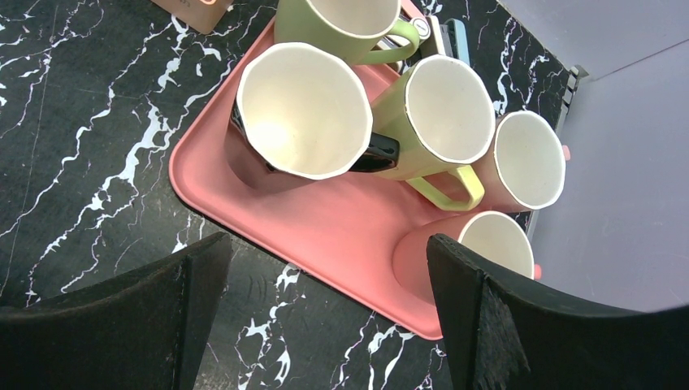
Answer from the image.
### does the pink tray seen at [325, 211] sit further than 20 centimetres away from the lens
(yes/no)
Yes

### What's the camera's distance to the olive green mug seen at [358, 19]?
27.2 centimetres

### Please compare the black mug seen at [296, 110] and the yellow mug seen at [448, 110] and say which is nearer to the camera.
The black mug

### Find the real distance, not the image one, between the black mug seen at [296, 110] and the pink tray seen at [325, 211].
12.3 centimetres

